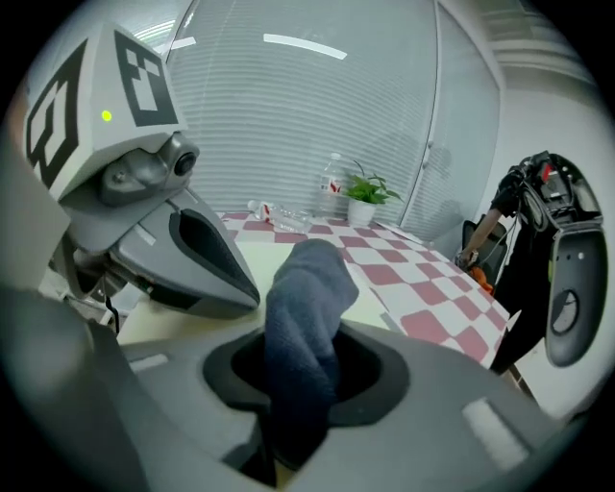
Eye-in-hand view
Depth-wise, of the board at 370,305 and the cloth at 305,288, the nearer is the cloth.
The camera is separated from point 228,258 by 11.0 cm.
From the lens, point 394,129 is about 45.7 cm away.
Point 296,120 is at a depth of 39.4 cm.
